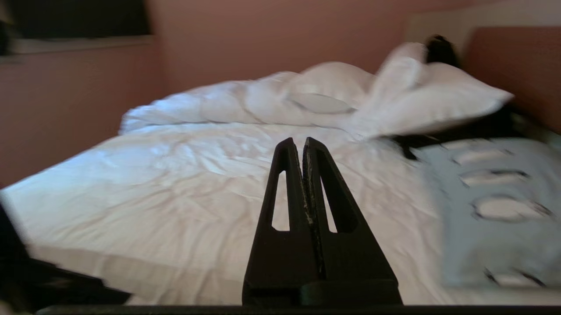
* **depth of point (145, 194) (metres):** 0.99
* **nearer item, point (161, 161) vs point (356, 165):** point (356, 165)
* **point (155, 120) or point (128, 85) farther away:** point (128, 85)
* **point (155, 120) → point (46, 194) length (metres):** 0.80
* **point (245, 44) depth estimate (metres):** 2.76
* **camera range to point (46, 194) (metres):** 1.05
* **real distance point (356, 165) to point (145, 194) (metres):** 0.77
